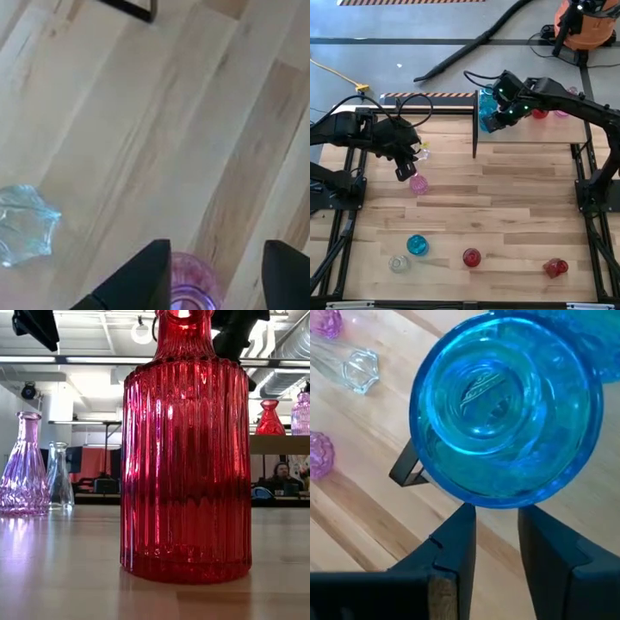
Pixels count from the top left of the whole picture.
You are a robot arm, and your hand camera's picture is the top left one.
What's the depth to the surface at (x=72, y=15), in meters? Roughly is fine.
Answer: about 0.41 m
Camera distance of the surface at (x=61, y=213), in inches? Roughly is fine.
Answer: about 14 in
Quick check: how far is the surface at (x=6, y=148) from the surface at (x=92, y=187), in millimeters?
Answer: about 81 mm
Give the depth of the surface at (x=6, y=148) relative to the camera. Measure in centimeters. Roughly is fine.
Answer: about 38 cm
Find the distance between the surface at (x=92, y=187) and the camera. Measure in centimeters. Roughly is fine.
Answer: about 37 cm
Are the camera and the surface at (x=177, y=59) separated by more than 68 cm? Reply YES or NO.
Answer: NO
